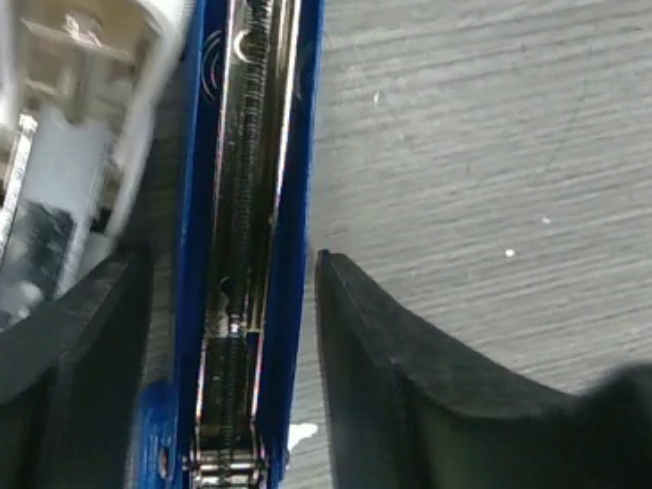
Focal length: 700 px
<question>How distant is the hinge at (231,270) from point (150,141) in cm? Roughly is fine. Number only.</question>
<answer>4</answer>
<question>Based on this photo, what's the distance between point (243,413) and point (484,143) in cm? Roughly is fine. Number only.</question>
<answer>8</answer>
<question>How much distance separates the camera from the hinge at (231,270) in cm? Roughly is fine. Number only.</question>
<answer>13</answer>
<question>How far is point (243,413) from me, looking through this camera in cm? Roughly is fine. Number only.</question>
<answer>14</answer>
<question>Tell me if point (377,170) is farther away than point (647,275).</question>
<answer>No</answer>
